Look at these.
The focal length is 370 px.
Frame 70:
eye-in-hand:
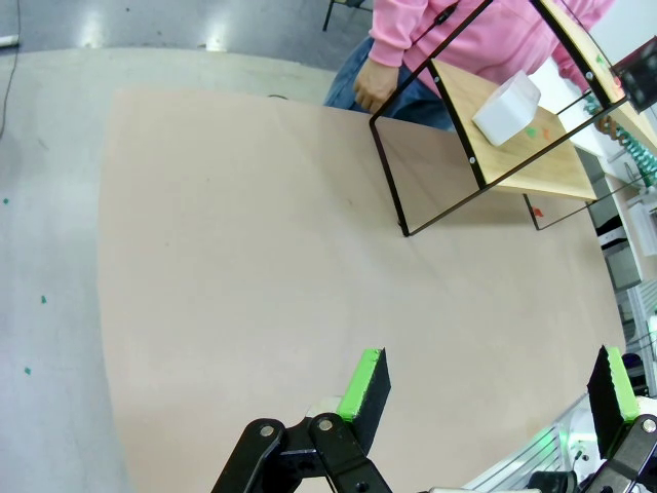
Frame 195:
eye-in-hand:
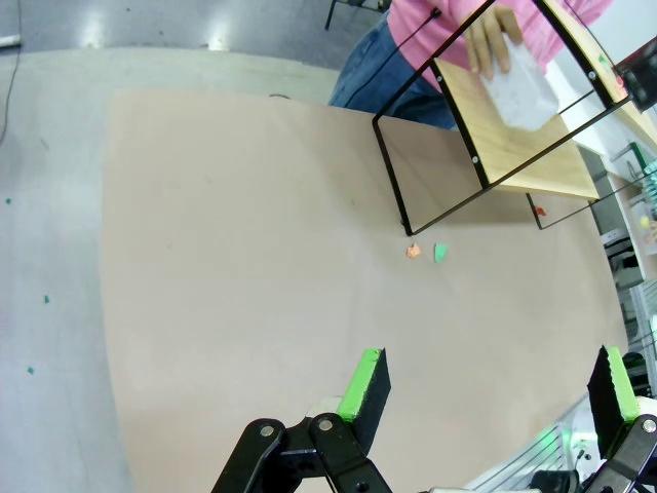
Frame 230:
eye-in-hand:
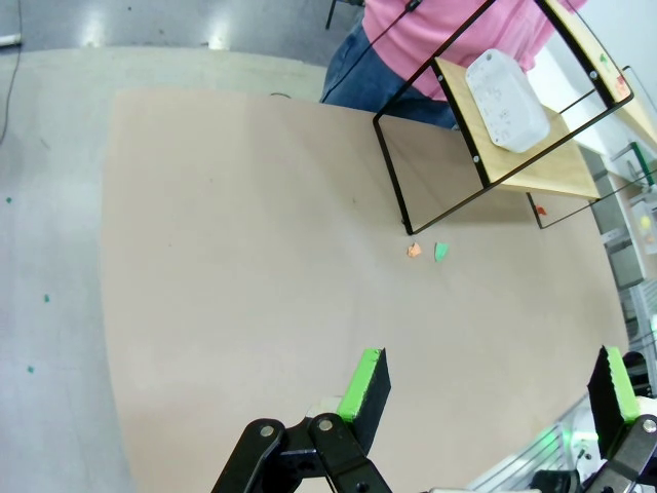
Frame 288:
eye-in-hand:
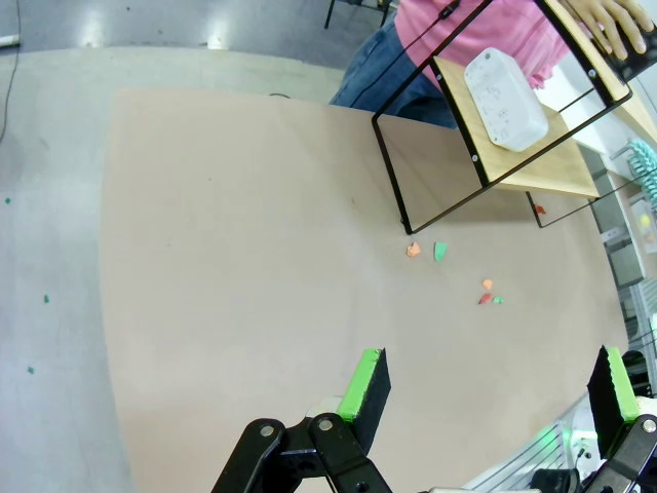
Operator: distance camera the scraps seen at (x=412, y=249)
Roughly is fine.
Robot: 55 cm
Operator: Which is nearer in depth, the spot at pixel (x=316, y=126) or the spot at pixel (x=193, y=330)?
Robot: the spot at pixel (x=193, y=330)
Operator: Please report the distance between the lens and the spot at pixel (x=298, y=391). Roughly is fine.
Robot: 41 cm
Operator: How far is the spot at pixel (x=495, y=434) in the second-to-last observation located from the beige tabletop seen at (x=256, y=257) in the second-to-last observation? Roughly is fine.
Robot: 46 cm
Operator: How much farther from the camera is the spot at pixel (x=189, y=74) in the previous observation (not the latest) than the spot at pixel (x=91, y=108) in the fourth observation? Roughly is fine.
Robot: 26 cm
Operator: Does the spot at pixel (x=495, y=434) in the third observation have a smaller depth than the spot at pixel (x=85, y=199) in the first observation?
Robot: yes
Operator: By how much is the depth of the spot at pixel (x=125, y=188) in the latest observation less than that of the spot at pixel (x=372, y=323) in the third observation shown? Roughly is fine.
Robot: 13 cm
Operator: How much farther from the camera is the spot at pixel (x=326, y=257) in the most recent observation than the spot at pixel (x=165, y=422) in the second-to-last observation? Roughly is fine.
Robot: 17 cm
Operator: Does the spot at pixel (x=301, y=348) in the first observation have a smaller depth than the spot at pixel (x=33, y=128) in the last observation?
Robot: yes
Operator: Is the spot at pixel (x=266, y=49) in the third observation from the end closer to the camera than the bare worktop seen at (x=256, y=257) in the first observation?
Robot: no
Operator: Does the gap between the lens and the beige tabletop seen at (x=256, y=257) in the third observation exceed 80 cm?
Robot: no
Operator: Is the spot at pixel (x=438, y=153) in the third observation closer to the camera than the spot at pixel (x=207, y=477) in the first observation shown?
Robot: no
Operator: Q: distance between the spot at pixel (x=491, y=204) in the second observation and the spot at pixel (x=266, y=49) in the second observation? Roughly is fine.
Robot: 142 cm
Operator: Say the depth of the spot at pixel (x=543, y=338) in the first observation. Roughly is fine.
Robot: 64 cm
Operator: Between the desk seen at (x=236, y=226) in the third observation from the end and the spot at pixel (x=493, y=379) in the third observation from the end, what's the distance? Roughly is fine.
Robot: 46 cm
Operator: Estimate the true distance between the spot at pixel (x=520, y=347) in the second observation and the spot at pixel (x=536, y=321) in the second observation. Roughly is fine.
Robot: 8 cm
